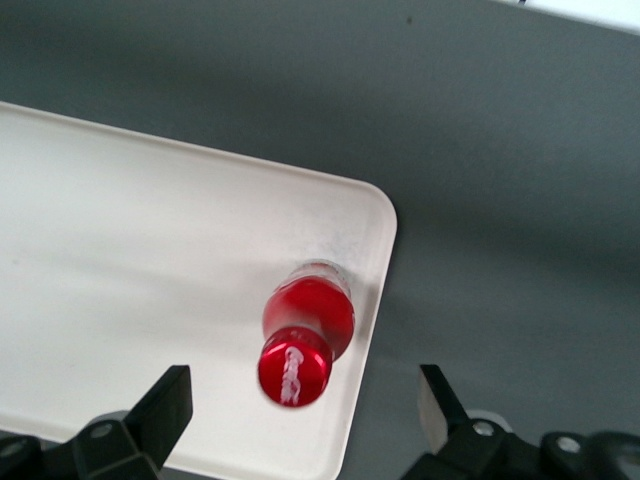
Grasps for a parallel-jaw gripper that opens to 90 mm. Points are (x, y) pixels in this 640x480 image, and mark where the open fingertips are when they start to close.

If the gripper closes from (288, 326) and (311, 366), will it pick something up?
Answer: No

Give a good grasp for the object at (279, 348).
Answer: [[244, 333], [354, 358]]

